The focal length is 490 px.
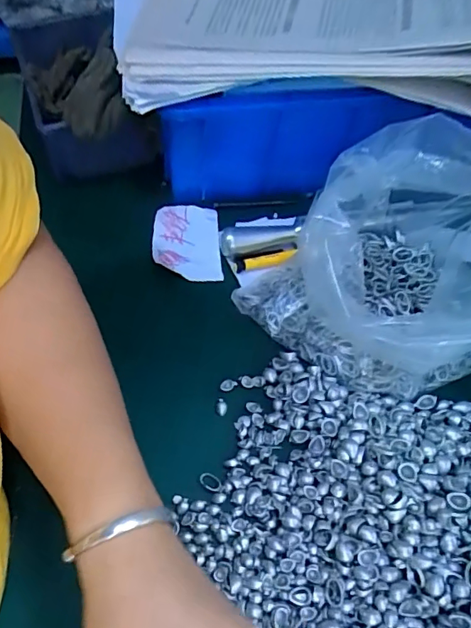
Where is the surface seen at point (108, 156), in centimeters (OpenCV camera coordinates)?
(-10.3, -11.3, 41.9)

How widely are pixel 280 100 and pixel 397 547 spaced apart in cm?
30.2

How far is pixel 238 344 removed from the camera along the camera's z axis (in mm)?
365

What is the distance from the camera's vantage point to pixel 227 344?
0.367 meters

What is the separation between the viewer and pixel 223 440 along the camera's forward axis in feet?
1.015

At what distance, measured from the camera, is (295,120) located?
0.402 metres

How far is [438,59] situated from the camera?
14.00 inches

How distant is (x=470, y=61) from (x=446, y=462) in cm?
24.0

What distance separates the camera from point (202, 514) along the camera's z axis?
274mm

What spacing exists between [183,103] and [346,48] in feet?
0.343

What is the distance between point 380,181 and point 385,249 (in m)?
0.044

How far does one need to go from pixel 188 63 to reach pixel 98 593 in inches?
13.15

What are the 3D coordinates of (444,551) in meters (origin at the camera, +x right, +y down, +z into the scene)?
(0.119, 0.138, 0.265)

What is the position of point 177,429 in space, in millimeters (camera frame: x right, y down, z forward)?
(-40, 81, 315)

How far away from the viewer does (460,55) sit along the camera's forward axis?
35.3 cm

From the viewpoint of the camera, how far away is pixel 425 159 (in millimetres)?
361

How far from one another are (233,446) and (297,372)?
6.9 cm

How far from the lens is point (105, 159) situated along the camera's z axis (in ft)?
1.387
